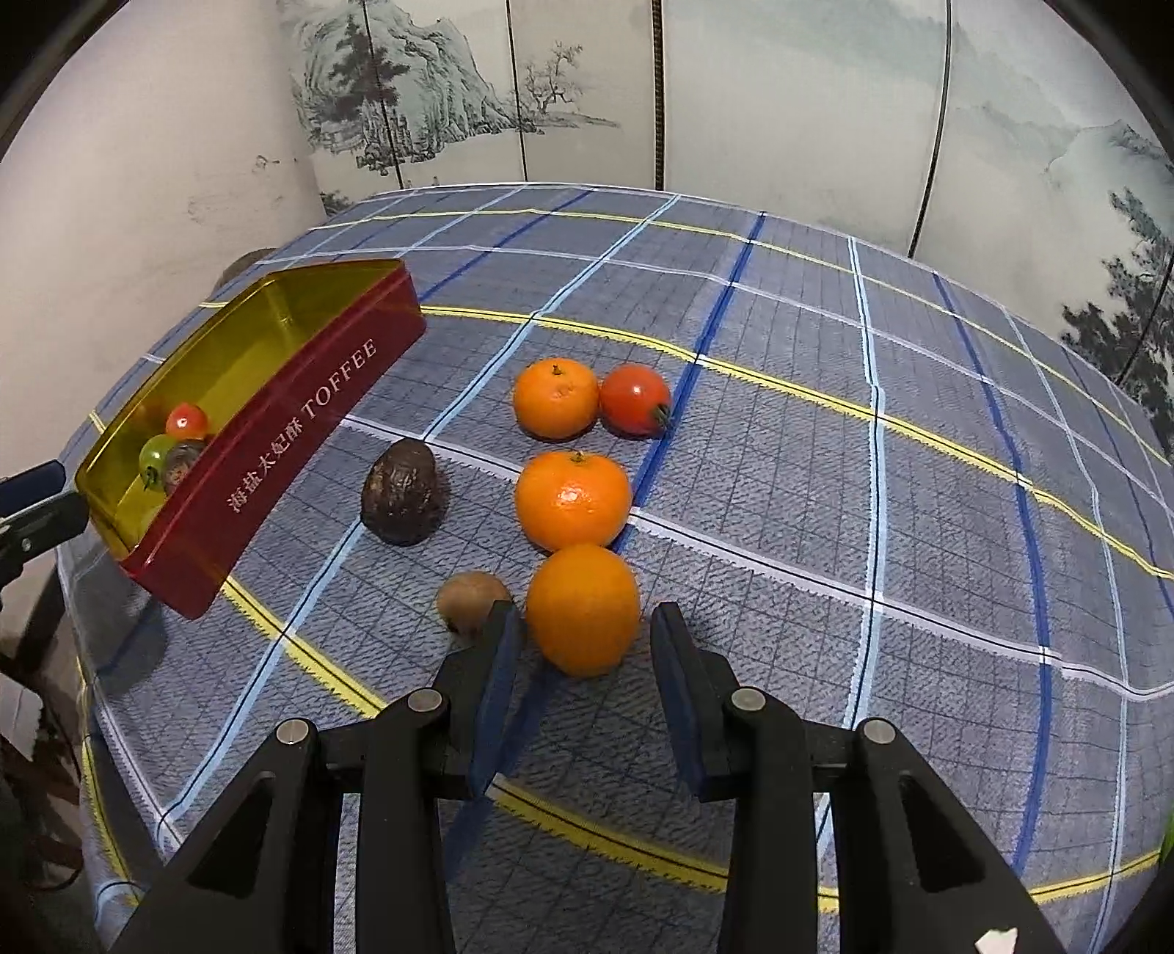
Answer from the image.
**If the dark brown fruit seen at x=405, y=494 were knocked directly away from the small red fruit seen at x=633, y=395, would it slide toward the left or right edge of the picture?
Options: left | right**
left

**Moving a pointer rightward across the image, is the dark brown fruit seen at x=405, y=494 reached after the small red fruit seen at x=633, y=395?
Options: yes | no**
no

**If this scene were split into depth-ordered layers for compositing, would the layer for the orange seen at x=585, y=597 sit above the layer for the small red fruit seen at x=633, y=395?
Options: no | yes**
yes

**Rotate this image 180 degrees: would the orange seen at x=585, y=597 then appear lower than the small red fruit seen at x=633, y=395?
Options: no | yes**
no

